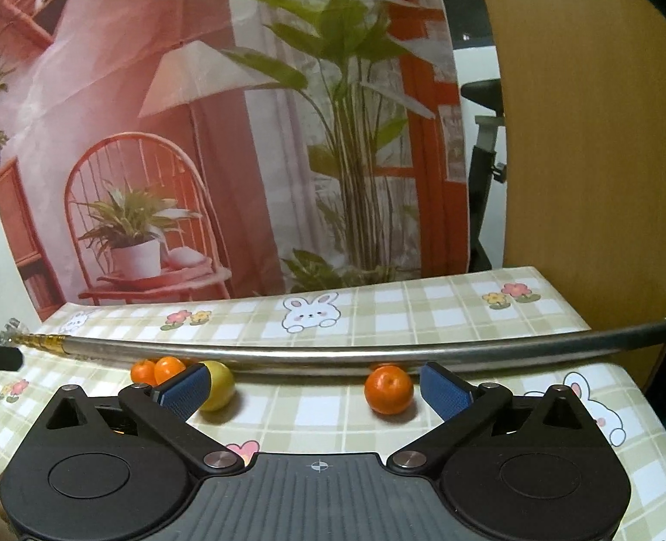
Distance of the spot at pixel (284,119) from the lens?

0.536 m

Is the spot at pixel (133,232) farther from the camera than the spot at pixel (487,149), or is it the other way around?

the spot at pixel (487,149)

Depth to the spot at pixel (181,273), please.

0.667 m

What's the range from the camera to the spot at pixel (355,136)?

0.548 m

